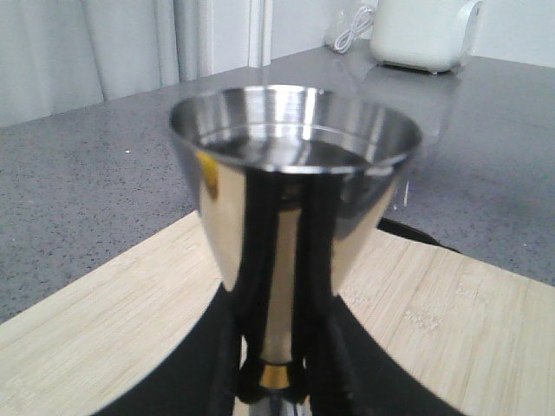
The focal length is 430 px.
how far past the surface at (333, 184) is the surface at (443, 174), depth-wise
I need it in mm.

About 420 millimeters.

Given 300 millimeters, is the surface at (412, 190) nearer the camera than that? Answer yes or no.

No.

Given the surface at (269, 100) and the surface at (158, 25), return the one closer to the camera.

The surface at (269, 100).

does the surface at (72, 70) sit further than 300 millimeters away from the lens
Answer yes or no.

Yes.

How far back from the lens is the surface at (216, 271)? I need it in mm.

About 284 millimeters.

